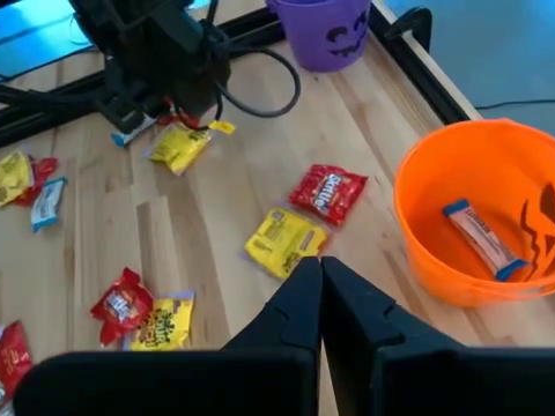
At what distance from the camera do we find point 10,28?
102.52 inches

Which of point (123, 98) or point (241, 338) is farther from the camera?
point (123, 98)

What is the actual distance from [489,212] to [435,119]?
0.149m

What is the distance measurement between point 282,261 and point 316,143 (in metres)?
0.170

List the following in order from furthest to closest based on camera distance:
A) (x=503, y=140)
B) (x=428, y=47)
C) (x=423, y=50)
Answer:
(x=428, y=47)
(x=423, y=50)
(x=503, y=140)

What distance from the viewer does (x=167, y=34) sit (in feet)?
1.066

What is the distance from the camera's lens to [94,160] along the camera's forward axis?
566 millimetres

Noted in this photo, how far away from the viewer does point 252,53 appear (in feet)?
2.011

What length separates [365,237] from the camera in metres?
0.408

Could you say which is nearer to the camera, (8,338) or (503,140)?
(503,140)

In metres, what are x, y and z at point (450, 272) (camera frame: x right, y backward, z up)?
(0.120, -0.256, -0.045)

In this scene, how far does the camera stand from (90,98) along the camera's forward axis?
1.989ft

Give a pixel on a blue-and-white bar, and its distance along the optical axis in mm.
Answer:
[479,236], 354 mm

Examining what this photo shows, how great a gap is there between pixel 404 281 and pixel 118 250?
0.341 metres

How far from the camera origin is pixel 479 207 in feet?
1.238

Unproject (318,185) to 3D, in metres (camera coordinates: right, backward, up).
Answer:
(0.049, -0.442, 0.027)

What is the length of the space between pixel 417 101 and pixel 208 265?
0.339 m

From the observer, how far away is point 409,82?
1.664 feet
